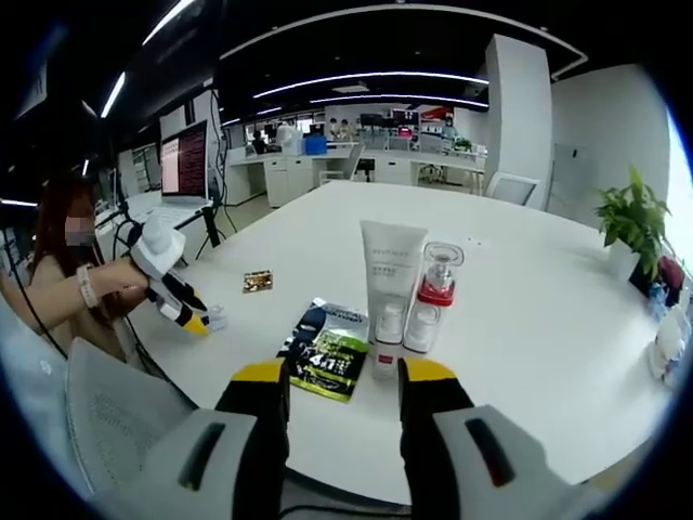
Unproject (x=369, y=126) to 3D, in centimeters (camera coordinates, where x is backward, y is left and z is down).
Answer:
(-467.4, -59.2, -311.0)

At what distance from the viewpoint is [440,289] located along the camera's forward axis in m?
0.203

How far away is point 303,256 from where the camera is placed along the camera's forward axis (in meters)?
0.530

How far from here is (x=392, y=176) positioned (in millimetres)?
2319

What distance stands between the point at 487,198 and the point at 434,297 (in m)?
1.038

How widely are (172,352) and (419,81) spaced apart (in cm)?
612.6

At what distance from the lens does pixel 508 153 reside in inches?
72.79

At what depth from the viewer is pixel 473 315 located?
0.333 meters

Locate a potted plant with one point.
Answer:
[633, 216]

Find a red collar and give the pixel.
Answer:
[435,294]

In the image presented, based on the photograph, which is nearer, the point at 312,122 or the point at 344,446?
the point at 344,446

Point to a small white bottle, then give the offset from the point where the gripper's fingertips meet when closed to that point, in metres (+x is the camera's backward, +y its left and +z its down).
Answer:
[388, 325], offset (-0.078, -0.030, 0.007)

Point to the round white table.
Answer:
[543,325]

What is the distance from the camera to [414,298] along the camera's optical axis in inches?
8.67

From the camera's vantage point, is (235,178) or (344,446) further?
(235,178)

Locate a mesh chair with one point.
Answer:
[109, 417]

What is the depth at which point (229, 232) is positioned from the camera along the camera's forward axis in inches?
102.27

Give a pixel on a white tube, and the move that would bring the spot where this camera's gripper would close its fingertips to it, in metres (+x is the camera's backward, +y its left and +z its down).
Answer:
(390, 271), offset (-0.085, -0.032, -0.044)

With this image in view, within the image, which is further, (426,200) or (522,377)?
(426,200)

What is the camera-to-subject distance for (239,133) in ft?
16.061

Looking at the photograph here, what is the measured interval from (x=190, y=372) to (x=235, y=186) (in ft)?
12.498

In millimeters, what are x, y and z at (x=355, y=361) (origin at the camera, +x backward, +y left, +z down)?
(-278, -15, 134)

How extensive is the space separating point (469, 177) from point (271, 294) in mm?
4699
